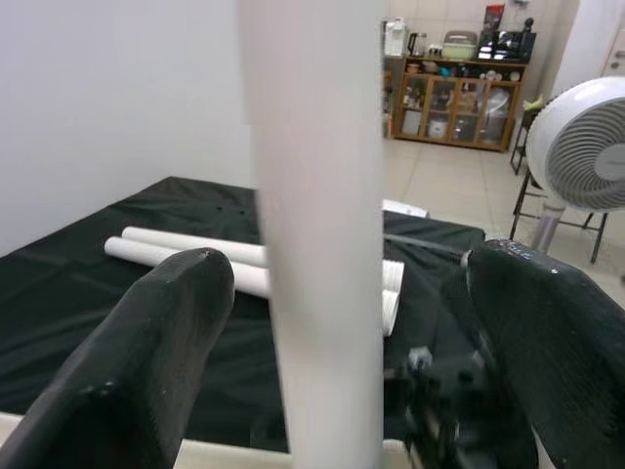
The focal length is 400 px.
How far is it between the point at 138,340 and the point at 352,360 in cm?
6.6

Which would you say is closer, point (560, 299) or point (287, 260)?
point (560, 299)

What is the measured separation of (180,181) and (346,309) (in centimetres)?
84.4

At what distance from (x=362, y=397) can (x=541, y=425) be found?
0.058m

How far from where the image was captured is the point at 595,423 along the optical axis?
6.1 cm

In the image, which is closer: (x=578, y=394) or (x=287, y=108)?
(x=578, y=394)

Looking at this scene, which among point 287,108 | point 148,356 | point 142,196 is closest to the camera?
point 148,356

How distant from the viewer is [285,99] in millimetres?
87

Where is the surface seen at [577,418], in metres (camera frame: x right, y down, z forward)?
(0.042, 0.030, 0.064)

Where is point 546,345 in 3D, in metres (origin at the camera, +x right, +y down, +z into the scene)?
(0.041, 0.020, 0.071)

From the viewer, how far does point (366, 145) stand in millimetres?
94

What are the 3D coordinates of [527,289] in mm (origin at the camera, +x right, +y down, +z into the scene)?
(41, 11, 78)

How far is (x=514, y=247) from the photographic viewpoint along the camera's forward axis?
0.293 feet

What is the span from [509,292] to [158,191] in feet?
2.796

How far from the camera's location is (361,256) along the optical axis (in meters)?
0.102

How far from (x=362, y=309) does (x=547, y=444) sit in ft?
0.160

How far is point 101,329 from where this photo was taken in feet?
0.207

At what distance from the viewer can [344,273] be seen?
0.100 metres

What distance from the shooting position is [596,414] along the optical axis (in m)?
0.061

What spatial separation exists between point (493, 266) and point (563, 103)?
0.870 m

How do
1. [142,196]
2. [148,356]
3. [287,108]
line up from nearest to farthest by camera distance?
[148,356]
[287,108]
[142,196]

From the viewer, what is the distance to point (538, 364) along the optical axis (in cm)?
7.4
